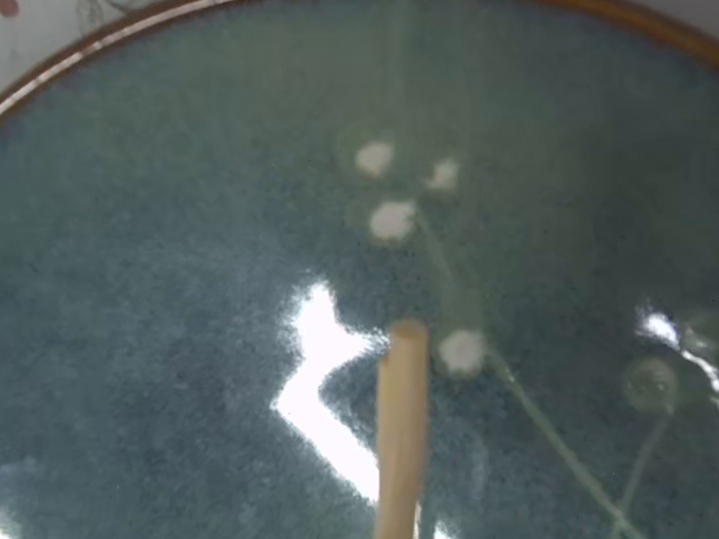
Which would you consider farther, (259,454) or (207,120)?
(259,454)

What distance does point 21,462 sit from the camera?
13.7 centimetres

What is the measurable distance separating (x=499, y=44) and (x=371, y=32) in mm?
18

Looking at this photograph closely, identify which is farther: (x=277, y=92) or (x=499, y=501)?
(x=499, y=501)

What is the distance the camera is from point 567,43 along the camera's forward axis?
8.9 centimetres

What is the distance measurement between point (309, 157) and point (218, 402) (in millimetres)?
52

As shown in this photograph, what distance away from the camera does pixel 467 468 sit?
0.419 feet

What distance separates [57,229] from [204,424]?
4.5 centimetres

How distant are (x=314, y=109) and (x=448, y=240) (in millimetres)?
31

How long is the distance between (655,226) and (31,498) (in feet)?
0.43

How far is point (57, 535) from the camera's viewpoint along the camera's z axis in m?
0.14

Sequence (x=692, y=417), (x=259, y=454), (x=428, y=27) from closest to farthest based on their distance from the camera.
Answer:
1. (x=428, y=27)
2. (x=692, y=417)
3. (x=259, y=454)

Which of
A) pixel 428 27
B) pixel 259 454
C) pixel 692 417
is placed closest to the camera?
pixel 428 27

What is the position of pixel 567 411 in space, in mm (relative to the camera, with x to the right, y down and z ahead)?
(39, 24, 120)

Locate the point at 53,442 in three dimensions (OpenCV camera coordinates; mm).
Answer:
(-62, 33, 136)

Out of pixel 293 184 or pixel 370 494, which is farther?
pixel 370 494

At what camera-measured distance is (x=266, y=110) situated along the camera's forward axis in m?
0.10

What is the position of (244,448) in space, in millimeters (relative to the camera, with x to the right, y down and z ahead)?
(-23, 34, 135)

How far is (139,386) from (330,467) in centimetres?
4.1

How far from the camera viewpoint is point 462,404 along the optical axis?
0.12m

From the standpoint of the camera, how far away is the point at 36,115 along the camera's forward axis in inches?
4.05

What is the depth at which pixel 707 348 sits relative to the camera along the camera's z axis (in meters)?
0.11

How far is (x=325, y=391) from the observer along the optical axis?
0.421 ft
